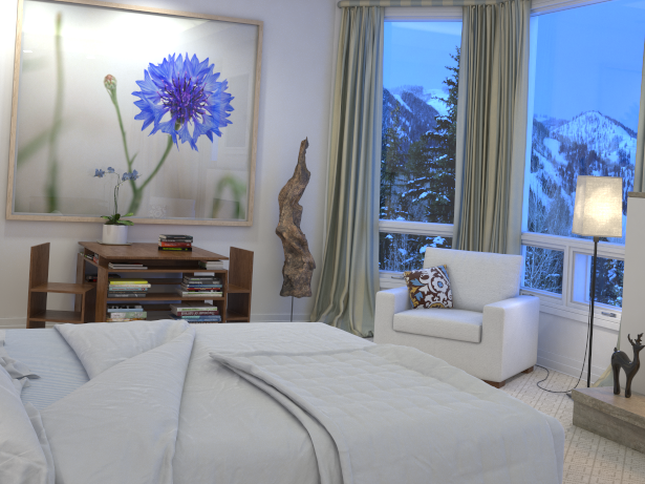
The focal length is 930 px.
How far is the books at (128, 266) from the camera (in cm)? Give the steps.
Edge pixels: (109, 266), (147, 267)
Real span ≈ 22.4 cm
Span in pixels = √((147 − 109)² + (267 − 266)²) = 38 px
Distance = focal length × real span / span in pixels = 930 × 22.4 / 38 = 548.2 cm
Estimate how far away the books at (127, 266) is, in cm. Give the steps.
Edge pixels: (108, 265), (146, 267)
Real span ≈ 22.4 cm
Span in pixels = √((146 − 108)² + (267 − 265)²) = 38 px
Distance = focal length × real span / span in pixels = 930 × 22.4 / 38 = 548.2 cm
